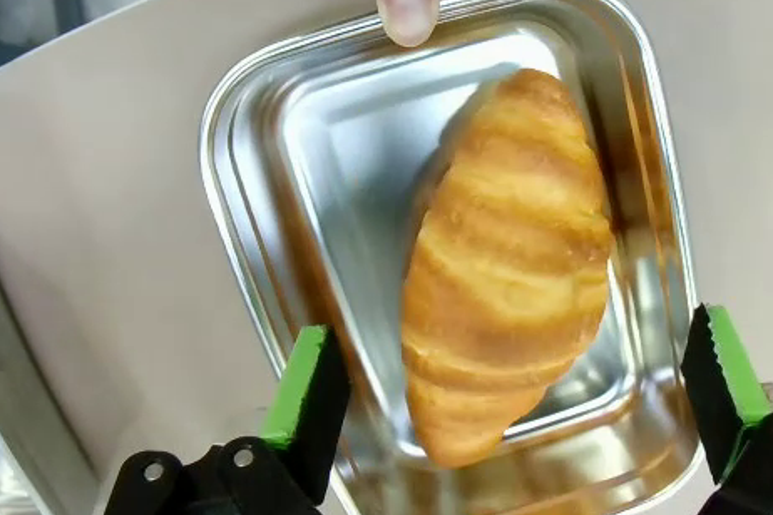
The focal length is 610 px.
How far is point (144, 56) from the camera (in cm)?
19.5
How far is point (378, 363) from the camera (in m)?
0.23
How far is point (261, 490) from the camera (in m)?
0.09
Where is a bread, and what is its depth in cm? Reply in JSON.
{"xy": [506, 265], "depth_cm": 17.7}
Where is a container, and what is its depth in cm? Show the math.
Position in the image: (270, 196)
Edges: (256, 331), (687, 221)
Size in pixels = sqrt((687 - 256)^2 + (331 - 221)^2) = 445 px
Real size: about 13.0 cm
Distance from the camera = focal length * real size / size in pixels = 610 * 13.0 / 445 = 17.8 cm
